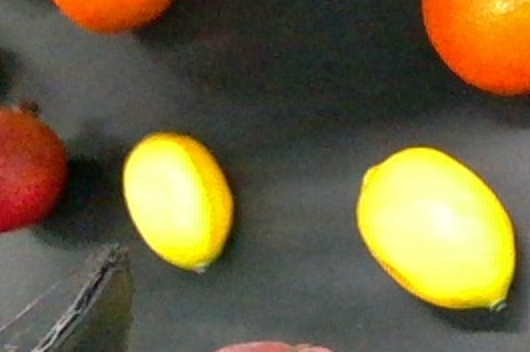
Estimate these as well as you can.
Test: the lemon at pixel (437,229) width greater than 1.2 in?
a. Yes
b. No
a
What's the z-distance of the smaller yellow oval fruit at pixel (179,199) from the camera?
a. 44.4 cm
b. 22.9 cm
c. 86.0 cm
a
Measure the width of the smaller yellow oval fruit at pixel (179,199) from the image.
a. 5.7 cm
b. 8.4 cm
a
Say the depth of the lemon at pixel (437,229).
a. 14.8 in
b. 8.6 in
a
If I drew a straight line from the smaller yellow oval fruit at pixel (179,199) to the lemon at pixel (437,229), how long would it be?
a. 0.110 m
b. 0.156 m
b
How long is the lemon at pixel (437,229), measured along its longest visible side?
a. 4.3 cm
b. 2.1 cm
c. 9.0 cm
c
